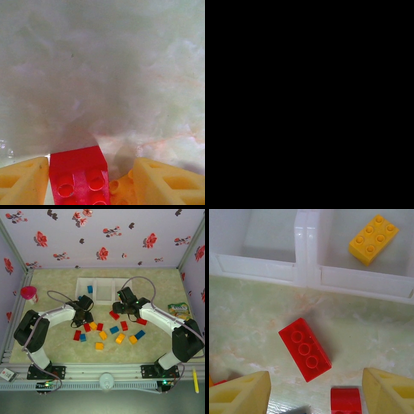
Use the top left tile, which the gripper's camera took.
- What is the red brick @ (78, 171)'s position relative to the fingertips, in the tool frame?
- 6 mm left, 1 mm down and 11 mm back.
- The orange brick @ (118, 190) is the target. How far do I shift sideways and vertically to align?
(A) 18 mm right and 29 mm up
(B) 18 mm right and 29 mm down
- B
